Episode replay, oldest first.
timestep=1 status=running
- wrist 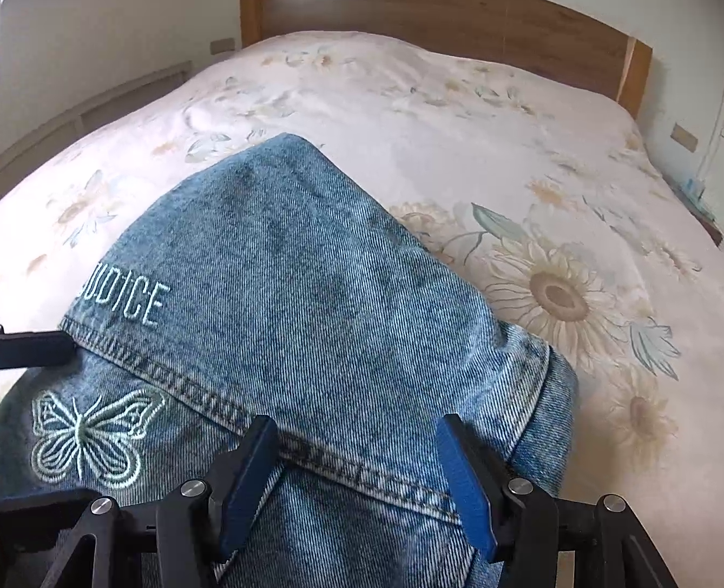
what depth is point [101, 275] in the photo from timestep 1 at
Point [101, 275] in the photo from timestep 1 has a depth from the camera of 12.4 centimetres.
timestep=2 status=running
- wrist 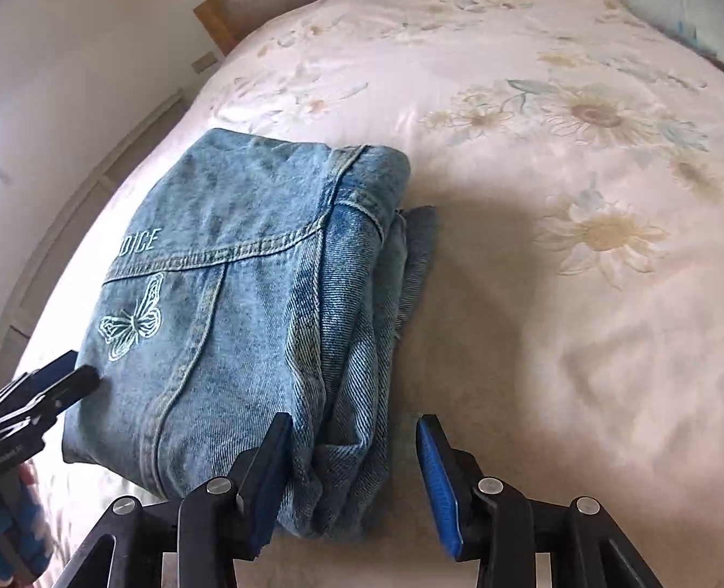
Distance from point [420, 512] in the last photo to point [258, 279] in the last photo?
Going straight from point [258, 279] in the last photo to point [420, 512] in the last photo covers 13.8 centimetres.
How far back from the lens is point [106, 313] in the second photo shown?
The distance between the lens and point [106, 313] in the second photo shown is 19.9 centimetres.
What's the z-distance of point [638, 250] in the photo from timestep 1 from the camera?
The distance between the lens and point [638, 250] in the photo from timestep 1 is 29.2 centimetres.
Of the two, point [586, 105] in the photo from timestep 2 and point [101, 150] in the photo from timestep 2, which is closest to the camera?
Comparing point [586, 105] in the photo from timestep 2 and point [101, 150] in the photo from timestep 2, the smaller distance from the camera belongs to point [586, 105] in the photo from timestep 2.
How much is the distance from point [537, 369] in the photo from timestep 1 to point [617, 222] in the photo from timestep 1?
Between point [537, 369] in the photo from timestep 1 and point [617, 222] in the photo from timestep 1, the distance is 36.8 centimetres.
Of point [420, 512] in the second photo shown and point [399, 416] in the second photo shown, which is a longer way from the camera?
Ranking point [420, 512] in the second photo shown and point [399, 416] in the second photo shown by depth, the farther comes out as point [399, 416] in the second photo shown.
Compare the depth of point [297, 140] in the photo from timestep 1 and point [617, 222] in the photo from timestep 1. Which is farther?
Seen from the camera, of point [297, 140] in the photo from timestep 1 and point [617, 222] in the photo from timestep 1 the further one is point [617, 222] in the photo from timestep 1.
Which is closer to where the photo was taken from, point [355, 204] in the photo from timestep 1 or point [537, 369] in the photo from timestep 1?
Of point [355, 204] in the photo from timestep 1 and point [537, 369] in the photo from timestep 1, the one in front from the camera's view is point [537, 369] in the photo from timestep 1.
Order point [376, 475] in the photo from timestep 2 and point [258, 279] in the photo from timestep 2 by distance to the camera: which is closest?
Of point [376, 475] in the photo from timestep 2 and point [258, 279] in the photo from timestep 2, the camera is closer to point [376, 475] in the photo from timestep 2.
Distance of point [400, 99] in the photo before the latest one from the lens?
The estimated depth of point [400, 99] in the photo before the latest one from the camera is 66.4 centimetres.
